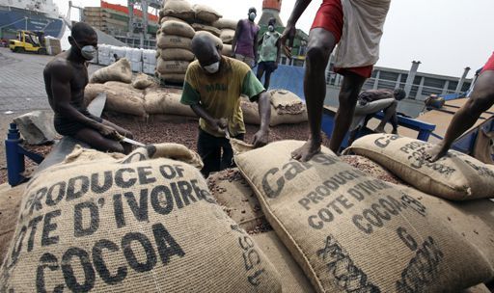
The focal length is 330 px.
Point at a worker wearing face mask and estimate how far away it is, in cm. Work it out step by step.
Pixel: (222, 102)
Edges: (210, 35), (232, 166)
Span in the image = √((232 - 210)² + (166 - 35)²) = 133 px
Physical span ≈ 95.0 cm
Depth = focal length · physical span / span in the image = 330 · 95.0 / 133 = 235.7 cm
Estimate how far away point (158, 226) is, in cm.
105.8
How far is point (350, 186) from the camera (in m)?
1.410
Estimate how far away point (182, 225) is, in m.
1.089
